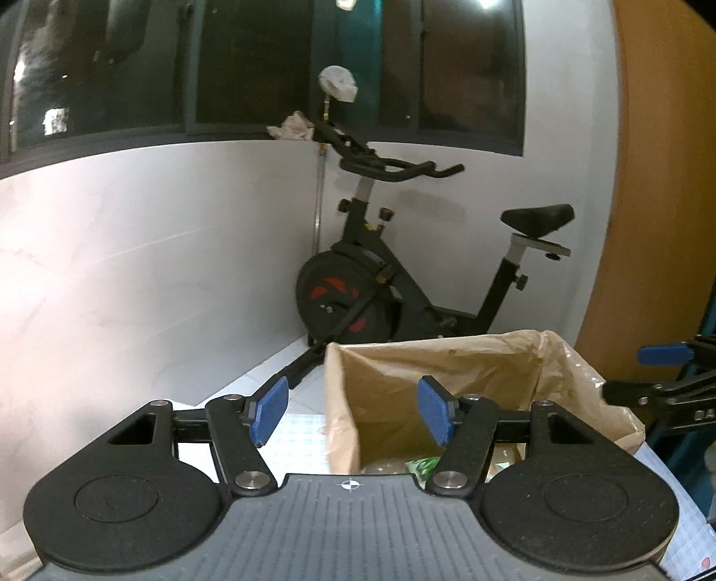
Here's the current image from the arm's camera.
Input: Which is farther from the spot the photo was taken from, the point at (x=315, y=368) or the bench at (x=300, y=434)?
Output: point at (x=315, y=368)
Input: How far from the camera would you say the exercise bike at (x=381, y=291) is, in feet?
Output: 4.1
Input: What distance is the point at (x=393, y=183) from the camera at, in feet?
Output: 4.6
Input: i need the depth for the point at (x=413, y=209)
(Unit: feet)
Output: 4.6
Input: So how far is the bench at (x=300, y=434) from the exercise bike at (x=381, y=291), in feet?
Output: 2.7
